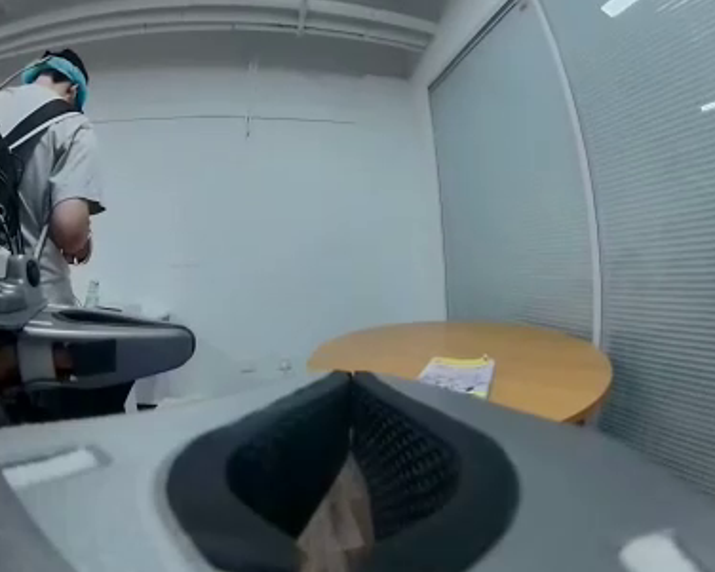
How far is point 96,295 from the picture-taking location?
60.82 inches

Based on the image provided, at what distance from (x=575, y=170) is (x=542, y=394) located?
36.35 inches

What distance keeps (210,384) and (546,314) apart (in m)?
2.055

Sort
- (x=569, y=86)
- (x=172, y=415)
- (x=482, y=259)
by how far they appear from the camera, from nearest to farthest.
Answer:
(x=172, y=415) < (x=569, y=86) < (x=482, y=259)

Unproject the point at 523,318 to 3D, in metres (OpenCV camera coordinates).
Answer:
(0.822, 0.184, 1.334)

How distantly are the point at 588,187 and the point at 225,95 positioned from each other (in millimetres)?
2399

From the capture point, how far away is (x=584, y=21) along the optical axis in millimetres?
668

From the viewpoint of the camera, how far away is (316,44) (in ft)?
6.427

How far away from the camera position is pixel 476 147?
59.78 inches

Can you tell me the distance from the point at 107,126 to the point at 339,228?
2.005m

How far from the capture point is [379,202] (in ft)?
6.887

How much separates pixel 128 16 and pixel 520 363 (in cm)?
293.0

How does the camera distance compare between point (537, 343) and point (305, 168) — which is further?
point (305, 168)

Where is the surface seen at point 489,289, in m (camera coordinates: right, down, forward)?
(0.750, 0.039, 1.567)

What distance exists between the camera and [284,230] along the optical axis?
193.8 cm

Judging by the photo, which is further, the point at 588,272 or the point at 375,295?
the point at 375,295

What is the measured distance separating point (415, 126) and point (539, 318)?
1826 mm

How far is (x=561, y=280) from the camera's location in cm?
110.1

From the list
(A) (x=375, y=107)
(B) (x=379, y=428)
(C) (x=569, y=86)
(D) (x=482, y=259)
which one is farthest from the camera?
(A) (x=375, y=107)

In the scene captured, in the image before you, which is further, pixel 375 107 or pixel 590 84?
pixel 375 107

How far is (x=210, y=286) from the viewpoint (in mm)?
1833

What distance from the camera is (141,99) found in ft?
5.252

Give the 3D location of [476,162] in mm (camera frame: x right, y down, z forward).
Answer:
(726, -723, 1543)
